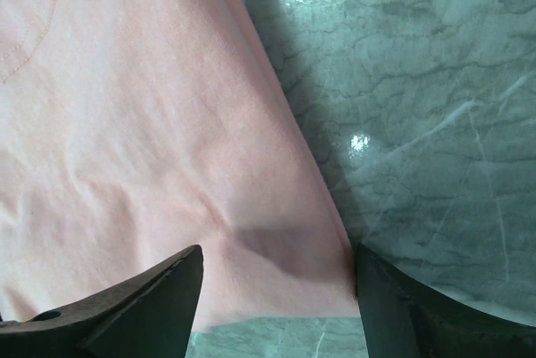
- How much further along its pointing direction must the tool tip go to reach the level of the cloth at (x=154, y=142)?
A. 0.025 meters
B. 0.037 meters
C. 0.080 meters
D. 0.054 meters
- B.
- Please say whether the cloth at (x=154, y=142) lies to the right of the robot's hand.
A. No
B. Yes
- A.
